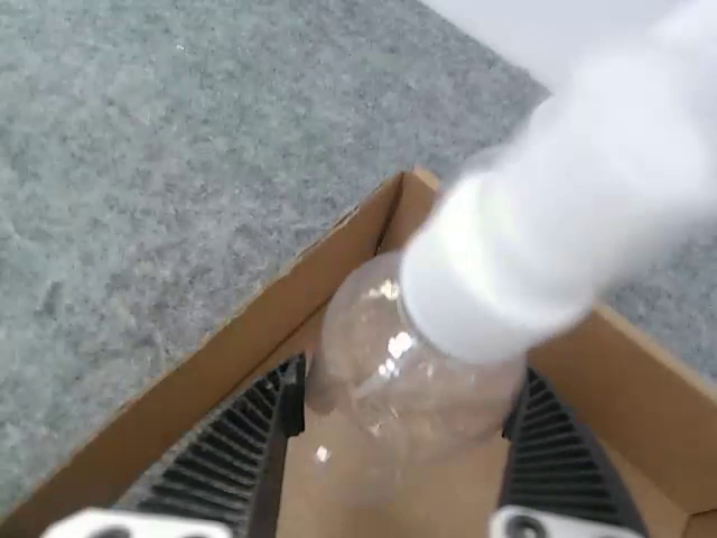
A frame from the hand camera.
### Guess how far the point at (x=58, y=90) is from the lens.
28.4 centimetres

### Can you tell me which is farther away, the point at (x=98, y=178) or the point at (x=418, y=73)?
the point at (x=418, y=73)

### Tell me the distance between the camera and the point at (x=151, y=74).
30.0 centimetres

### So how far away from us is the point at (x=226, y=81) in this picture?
30.6 centimetres

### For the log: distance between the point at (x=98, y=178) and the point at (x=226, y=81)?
9.6 centimetres

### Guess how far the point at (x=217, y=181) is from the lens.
28.0 centimetres

